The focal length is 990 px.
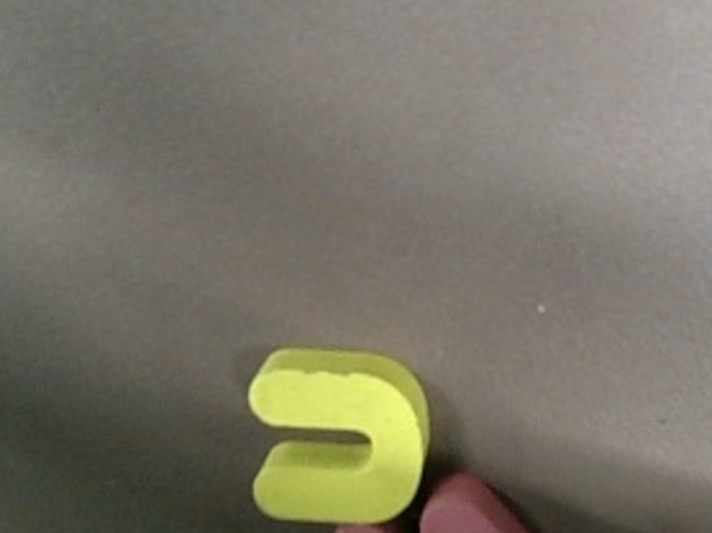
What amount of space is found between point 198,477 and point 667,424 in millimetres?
70

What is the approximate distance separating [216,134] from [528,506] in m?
0.069

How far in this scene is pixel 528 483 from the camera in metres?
0.144

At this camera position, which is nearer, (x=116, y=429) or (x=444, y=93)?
(x=444, y=93)

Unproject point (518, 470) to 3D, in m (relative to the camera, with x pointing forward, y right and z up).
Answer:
(0.144, 0.024, -0.029)

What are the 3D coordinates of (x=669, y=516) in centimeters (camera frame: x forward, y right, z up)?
(14.1, 4.6, -3.6)

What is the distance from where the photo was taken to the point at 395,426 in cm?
13.6

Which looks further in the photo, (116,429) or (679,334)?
(116,429)

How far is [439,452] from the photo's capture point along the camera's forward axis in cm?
14.5

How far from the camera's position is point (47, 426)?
15.7cm

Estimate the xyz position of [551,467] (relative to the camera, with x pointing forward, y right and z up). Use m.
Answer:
(0.142, 0.029, -0.029)

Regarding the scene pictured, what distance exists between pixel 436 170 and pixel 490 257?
14mm

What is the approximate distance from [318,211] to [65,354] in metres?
0.045

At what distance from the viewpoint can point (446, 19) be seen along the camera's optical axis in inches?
4.98

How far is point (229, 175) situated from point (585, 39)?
52mm

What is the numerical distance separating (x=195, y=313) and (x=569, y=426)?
0.183 ft

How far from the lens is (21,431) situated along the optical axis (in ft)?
0.518

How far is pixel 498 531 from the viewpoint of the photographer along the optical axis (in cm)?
13.9

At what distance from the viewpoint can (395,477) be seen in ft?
0.455

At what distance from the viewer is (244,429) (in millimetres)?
150
